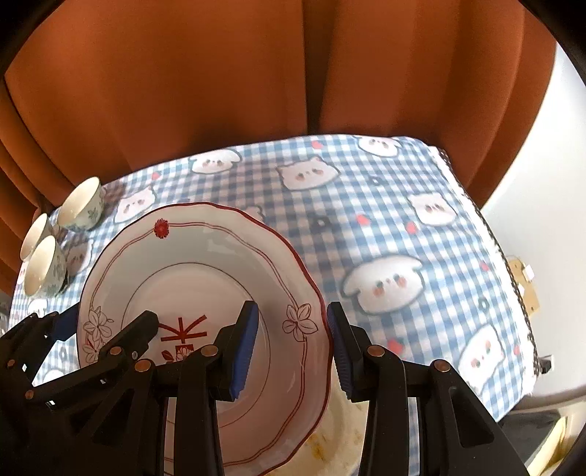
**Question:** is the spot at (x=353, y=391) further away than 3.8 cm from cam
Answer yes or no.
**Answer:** Yes.

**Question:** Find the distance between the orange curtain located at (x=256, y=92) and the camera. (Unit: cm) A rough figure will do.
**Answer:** Around 32 cm.

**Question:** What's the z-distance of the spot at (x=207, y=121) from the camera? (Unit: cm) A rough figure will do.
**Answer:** Around 36 cm.

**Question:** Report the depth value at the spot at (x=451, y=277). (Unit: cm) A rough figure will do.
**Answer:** Around 26 cm.

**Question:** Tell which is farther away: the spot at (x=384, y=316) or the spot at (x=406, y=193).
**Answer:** The spot at (x=406, y=193).

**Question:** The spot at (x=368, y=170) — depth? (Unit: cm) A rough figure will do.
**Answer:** Around 38 cm.

